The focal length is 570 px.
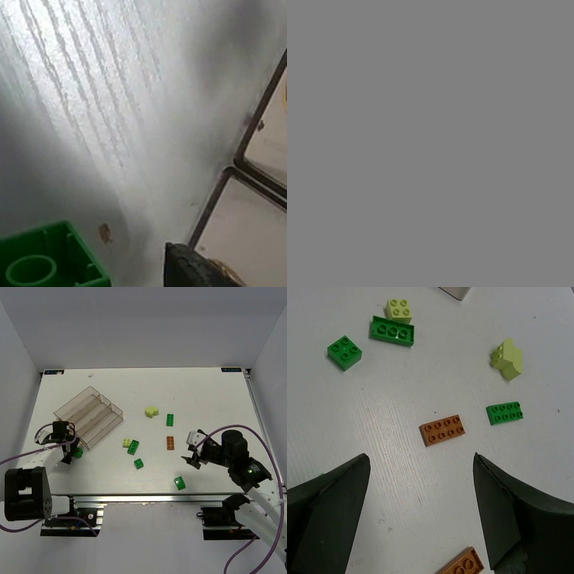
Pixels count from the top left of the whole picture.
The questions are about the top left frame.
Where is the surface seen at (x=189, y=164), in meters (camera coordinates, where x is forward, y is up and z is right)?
(0.171, -0.006, 0.013)

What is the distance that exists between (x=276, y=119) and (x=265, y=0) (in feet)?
0.114

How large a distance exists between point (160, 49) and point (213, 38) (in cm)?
1.6

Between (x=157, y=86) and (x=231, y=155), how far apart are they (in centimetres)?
3.5

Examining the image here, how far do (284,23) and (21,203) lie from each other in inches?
3.50

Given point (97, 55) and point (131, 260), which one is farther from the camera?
point (131, 260)

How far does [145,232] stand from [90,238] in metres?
0.018

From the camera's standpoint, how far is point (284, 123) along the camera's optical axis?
17.9 centimetres

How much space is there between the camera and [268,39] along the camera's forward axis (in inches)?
6.62

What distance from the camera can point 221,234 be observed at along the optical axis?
18.4cm

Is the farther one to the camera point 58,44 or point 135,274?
point 135,274

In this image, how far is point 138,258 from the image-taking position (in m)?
0.174

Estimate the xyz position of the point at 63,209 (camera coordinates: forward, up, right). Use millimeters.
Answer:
(157, -18, -22)

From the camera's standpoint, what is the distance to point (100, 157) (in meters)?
0.157

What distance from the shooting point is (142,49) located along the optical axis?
0.152 metres

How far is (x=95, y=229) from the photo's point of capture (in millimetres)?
164

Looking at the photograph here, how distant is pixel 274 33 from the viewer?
0.553ft

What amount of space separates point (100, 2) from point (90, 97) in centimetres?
2.4

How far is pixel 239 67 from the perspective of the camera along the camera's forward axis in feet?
0.548

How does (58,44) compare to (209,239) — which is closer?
(58,44)

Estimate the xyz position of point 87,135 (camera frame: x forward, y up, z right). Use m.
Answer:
(0.153, 0.002, -0.015)
